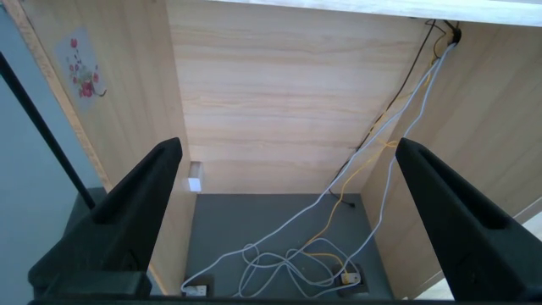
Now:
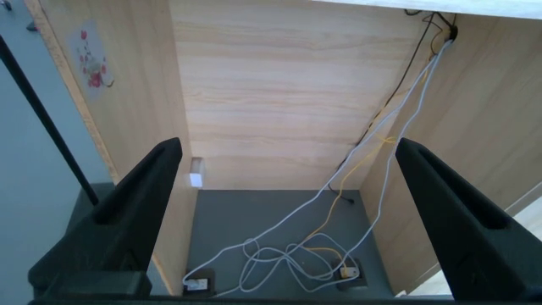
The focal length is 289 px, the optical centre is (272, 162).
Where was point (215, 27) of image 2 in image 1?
[214, 30]
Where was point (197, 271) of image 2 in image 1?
[196, 278]
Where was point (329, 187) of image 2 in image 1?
[330, 191]
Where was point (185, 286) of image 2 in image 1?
[183, 293]
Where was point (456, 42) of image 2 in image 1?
[459, 46]
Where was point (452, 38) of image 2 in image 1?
[456, 41]
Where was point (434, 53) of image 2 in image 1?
[436, 57]
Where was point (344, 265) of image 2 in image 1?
[345, 271]
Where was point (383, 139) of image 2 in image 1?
[384, 143]
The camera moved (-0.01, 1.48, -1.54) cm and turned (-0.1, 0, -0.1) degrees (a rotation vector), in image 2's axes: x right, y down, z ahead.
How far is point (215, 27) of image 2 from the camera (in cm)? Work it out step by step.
Same point in image 1: (214, 30)
Lens distortion: small
With the camera's turn undone = (214, 30) rotated by (0.1, 0, 0.1) degrees = (214, 29)
Shift in y = 29 − 27 = 2 px, too small to triangulate
Depth ≈ 73.8 cm
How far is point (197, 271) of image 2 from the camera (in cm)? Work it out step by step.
Same point in image 1: (196, 278)
Lens distortion: small
With the camera's turn undone = (196, 278) rotated by (0.1, 0, 0.1) degrees = (196, 277)
Shift in y = 277 − 271 = 6 px, too small to triangulate
Depth ≈ 101.7 cm
